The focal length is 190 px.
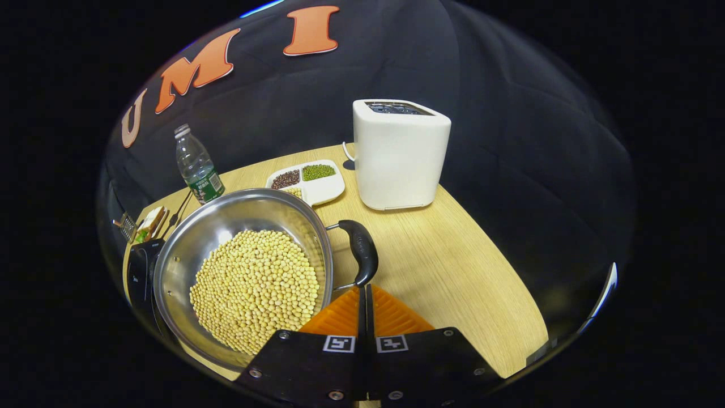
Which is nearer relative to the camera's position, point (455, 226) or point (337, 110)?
point (455, 226)

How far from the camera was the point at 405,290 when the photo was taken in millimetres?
181

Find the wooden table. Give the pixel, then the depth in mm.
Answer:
[453, 260], 204 mm

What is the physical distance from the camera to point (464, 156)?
60.7 cm

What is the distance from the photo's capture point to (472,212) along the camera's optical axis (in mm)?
689

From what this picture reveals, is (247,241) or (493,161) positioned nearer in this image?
(247,241)

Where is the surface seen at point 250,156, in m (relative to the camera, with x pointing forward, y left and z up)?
(0.506, 0.383, 0.200)

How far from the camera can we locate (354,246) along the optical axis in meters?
0.154

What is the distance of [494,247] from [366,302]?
0.712 ft

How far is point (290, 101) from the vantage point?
42.9 cm

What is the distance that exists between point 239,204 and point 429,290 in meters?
0.292

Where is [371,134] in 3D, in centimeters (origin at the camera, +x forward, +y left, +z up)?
(19.2, -1.1, 9.7)

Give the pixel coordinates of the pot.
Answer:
(187,255)

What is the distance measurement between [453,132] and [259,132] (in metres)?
0.704

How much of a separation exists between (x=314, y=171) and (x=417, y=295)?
0.325 m

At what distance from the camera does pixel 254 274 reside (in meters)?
0.191

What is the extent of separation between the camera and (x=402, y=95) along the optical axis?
0.498 meters

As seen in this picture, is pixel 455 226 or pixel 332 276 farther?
pixel 455 226

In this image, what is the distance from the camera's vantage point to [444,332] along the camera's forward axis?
6.1 centimetres
